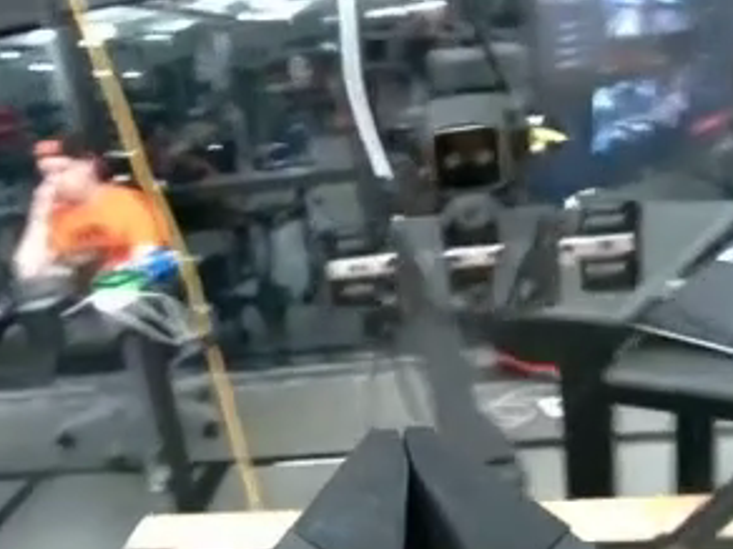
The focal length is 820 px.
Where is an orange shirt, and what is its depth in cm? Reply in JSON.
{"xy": [109, 224], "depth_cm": 289.4}
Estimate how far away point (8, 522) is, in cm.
276.8
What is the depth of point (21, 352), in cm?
218.9
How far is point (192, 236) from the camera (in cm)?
365.0
